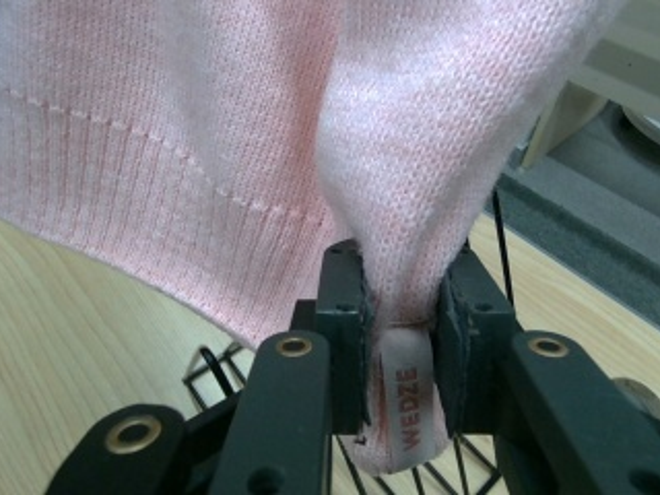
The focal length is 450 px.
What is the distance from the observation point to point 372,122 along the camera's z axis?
8.6 cm

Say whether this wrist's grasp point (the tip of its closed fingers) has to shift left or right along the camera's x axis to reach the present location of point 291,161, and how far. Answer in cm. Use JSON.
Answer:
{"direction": "left", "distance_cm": 2.7}

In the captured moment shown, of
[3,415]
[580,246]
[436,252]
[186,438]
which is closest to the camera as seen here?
[186,438]

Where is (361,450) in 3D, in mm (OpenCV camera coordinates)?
(8, 47, 104)

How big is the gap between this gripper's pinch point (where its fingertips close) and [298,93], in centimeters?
5.5

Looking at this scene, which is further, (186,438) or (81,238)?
(81,238)

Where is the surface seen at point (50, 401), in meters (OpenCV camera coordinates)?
(-0.193, 0.107, 0.320)

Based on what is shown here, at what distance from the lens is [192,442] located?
0.063 metres

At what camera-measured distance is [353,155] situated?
0.090 meters

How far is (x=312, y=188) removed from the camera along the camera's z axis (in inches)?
5.10

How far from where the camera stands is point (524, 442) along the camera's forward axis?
0.067 meters

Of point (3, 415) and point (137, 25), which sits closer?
point (137, 25)

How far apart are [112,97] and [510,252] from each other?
0.374 meters

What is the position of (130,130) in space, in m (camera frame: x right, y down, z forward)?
(-0.064, -0.037, 0.147)

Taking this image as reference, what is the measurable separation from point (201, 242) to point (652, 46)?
1.310 meters

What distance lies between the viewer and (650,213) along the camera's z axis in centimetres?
132.9

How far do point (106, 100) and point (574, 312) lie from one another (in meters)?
0.383

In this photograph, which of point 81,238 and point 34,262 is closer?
point 81,238

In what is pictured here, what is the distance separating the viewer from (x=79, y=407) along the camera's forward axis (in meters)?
0.318

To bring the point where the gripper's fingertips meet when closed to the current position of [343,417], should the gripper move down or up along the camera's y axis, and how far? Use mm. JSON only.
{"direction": "down", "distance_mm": 23}

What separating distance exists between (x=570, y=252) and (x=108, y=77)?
4.311ft

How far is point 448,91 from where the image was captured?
77 millimetres

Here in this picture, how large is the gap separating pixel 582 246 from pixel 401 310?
4.413 feet

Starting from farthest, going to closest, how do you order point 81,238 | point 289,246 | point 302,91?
point 81,238
point 289,246
point 302,91

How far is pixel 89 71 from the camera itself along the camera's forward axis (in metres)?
0.137

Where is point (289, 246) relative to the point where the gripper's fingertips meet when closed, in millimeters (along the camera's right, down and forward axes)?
(-28, -9, 29)
